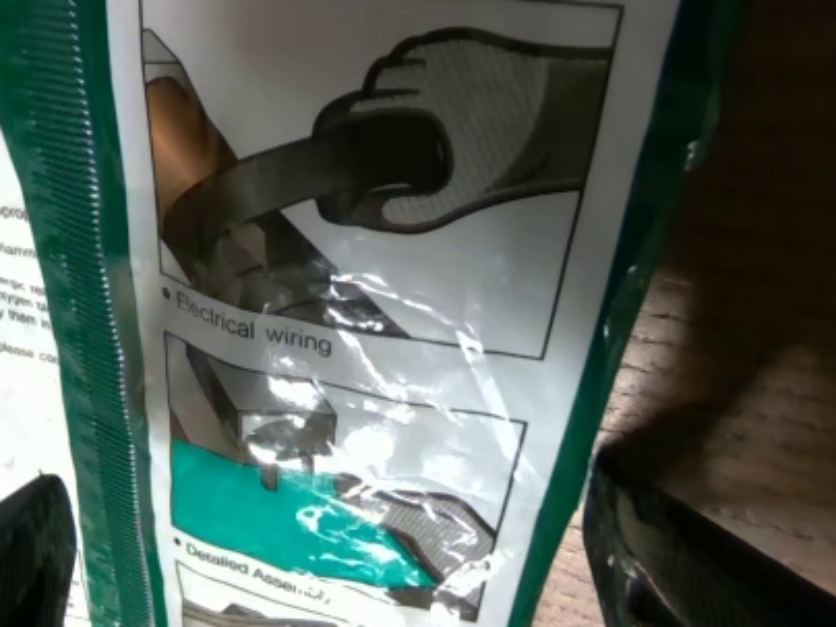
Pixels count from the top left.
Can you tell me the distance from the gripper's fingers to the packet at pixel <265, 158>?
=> That's about 2.1 in.
